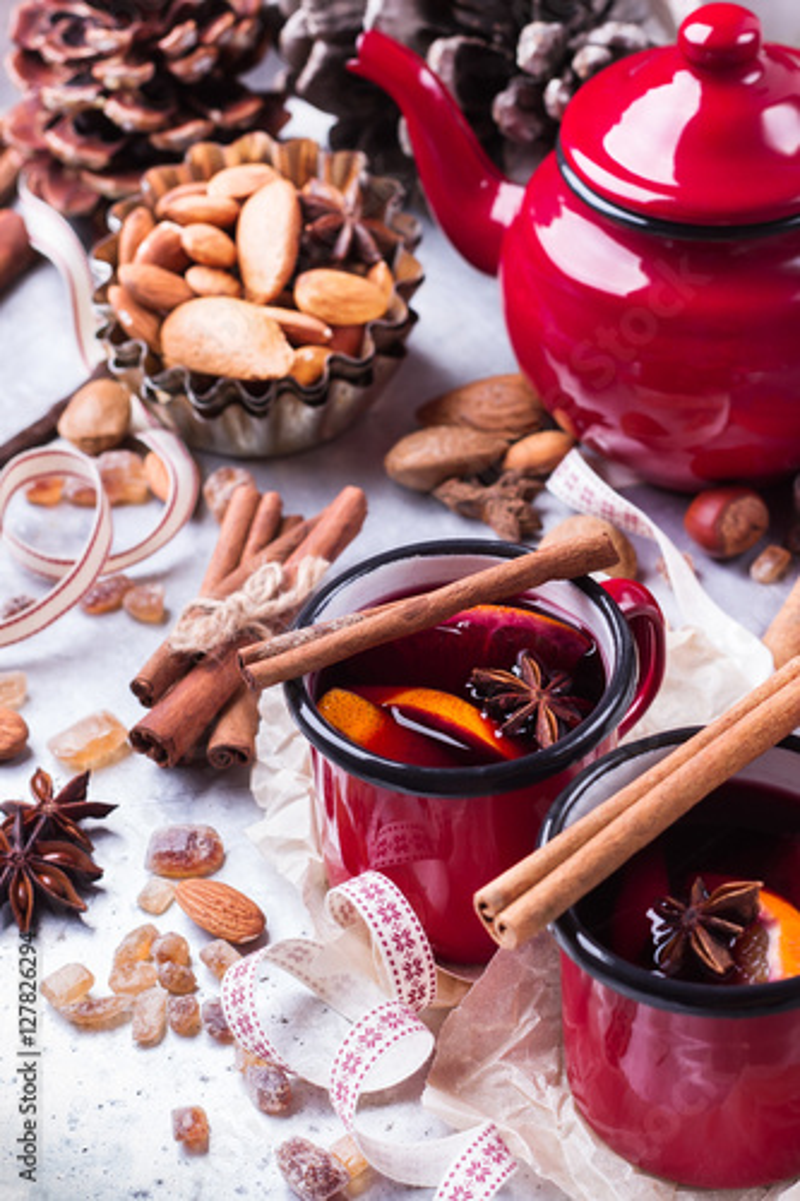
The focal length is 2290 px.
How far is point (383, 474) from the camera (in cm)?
68.4
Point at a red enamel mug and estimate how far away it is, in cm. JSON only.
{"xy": [464, 801], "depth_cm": 49.2}
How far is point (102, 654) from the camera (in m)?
0.631
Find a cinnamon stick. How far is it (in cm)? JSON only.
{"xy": [424, 611], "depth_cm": 51.5}
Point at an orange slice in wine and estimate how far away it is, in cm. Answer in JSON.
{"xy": [445, 716], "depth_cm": 51.2}
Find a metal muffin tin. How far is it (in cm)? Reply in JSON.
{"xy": [284, 397], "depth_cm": 65.6}
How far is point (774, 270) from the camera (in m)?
0.593
